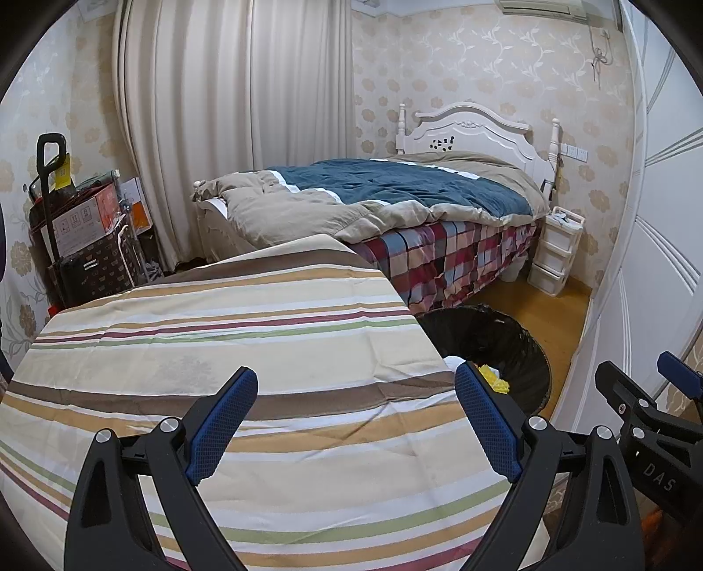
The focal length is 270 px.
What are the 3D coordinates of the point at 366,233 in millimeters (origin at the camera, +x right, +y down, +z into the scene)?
(29, -142, 605)

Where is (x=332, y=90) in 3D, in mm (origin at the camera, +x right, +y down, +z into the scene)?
(-186, -1863, 1929)

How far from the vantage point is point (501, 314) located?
464mm

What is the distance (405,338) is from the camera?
1.062ft

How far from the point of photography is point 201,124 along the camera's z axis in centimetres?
140.7

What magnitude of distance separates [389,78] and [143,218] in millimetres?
2573

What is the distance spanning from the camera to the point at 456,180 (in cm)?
126.7

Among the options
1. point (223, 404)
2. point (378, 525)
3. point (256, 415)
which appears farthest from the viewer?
point (256, 415)

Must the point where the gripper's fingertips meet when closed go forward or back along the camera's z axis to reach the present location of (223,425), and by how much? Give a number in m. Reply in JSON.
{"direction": "back", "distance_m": 0.052}

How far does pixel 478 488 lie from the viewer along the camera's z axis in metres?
0.164

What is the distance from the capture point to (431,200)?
762 millimetres

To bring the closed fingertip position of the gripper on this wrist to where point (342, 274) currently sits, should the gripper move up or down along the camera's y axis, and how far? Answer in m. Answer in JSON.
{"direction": "up", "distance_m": 0.070}

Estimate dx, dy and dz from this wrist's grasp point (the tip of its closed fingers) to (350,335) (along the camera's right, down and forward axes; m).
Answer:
(-0.003, 0.014, 0.199)

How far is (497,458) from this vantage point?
2.58 inches

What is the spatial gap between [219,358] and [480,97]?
252.7 centimetres

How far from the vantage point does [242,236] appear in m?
0.682

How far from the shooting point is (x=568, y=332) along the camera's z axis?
122.3 cm

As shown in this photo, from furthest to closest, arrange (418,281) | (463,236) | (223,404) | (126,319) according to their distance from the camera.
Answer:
(463,236) → (418,281) → (126,319) → (223,404)

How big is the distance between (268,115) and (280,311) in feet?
6.641

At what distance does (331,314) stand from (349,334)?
48 mm

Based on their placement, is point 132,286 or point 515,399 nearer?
point 515,399

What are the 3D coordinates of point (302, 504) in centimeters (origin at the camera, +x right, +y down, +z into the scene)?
(-4.0, 16.3, 16.0)

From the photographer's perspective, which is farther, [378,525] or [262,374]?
[262,374]

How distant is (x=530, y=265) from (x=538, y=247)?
172 mm

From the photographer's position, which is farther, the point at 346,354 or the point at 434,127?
the point at 434,127

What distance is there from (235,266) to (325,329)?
0.729 feet

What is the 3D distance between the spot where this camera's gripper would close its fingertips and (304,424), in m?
0.135
